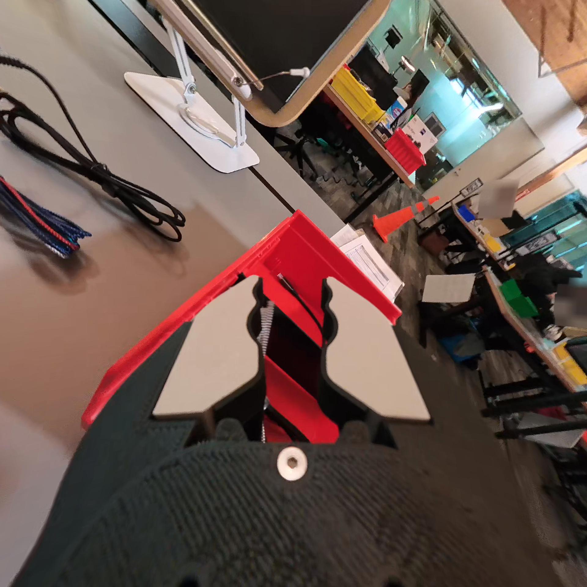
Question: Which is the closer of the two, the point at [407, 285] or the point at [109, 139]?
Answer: The point at [109, 139].

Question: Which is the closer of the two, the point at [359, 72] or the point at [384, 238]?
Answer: The point at [359, 72].

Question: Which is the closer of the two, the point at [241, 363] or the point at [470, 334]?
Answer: The point at [241, 363].

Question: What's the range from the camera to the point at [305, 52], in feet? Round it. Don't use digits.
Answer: One foot.

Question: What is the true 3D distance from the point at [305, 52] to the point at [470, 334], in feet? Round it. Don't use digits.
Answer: Nine feet.

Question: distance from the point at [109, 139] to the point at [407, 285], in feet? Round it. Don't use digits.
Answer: Nine feet.

